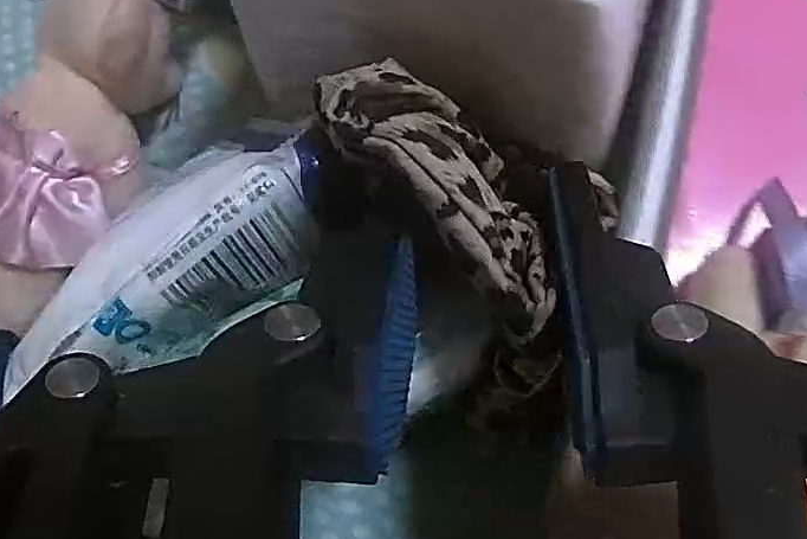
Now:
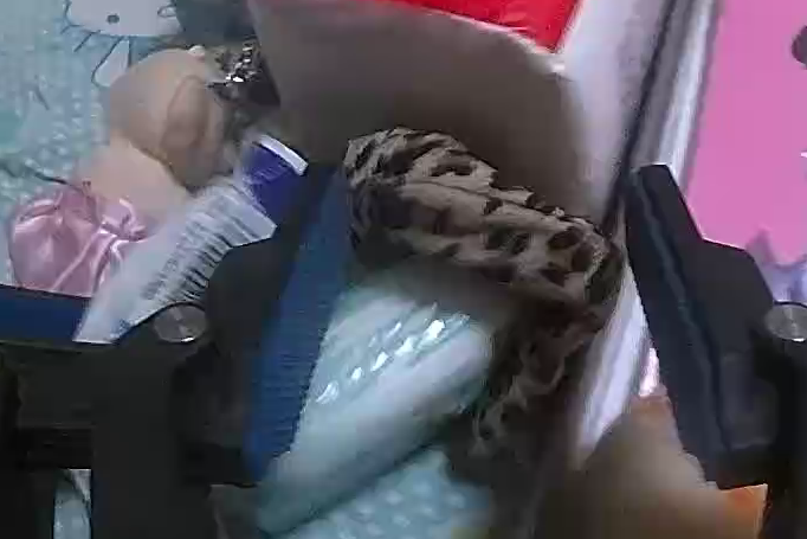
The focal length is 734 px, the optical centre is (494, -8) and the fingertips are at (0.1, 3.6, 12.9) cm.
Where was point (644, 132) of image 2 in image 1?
[649, 64]
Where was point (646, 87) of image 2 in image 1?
[652, 14]
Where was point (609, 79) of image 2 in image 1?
[631, 6]
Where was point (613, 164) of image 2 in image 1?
[622, 100]
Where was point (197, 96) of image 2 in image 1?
[137, 8]
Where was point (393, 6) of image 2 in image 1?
out of view
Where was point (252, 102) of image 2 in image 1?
[201, 15]
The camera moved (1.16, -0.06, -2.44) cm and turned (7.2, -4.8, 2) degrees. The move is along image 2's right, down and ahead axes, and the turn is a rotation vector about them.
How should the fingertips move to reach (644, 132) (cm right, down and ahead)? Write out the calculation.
Same point in image 1: (649, 64)
Lens distortion: small
Without the rotation = (649, 64) rotated by (-7.2, 4.8, -2) degrees = (723, 155)
Parallax in x = 723 − 644 = 79 px
Pixels from centre = 723 − 494 = 229 px
Depth = (focal length × move right − pixels from centre × move ahead) / parallax = (734 × 1.16 − 229 × (-2.44)) / 79 = (851.44 − (-558.76)) / 79 = 1410.2 / 79 = 17.9 cm
Right of the camera = (x − centre x) × depth / focal length = (644 − 494) × 17.9 / 734 = 3.7 cm
Down from the camera = (y − centre y) × depth / focal length = (132 − (-8)) × 17.9 / 734 = 3.4 cm
From the fingertips = (right, down, depth) − fingertips = (3.7, 3.4, 17.9) − (0.1, 3.6, 12.9) = (3.6, -0.2, 5.0) cm
Would the fingertips close on that exact spot? no
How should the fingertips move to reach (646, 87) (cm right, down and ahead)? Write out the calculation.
Same point in image 1: (652, 14)
Lens distortion: small
Without the rotation = (652, 14) rotated by (-7.2, 4.8, -2) degrees = (722, 102)
Parallax in x = 722 − 646 = 76 px
Pixels from centre = 722 − 494 = 228 px
Depth = (focal length × move right − pixels from centre × move ahead) / parallax = (734 × 1.16 − 228 × (-2.44)) / 76 = (851.44 − (-556.32)) / 76 = 1407.76 / 76 = 18.5 cm
Right of the camera = (x − centre x) × depth / focal length = (646 − 494) × 18.5 / 734 = 3.8 cm
Down from the camera = (y − centre y) × depth / focal length = (87 − (-8)) × 18.5 / 734 = 2.4 cm
From the fingertips = (right, down, depth) − fingertips = (3.8, 2.4, 18.5) − (0.1, 3.6, 12.9) = (3.7, -1.2, 5.6) cm
Would the fingertips close on that exact spot? no
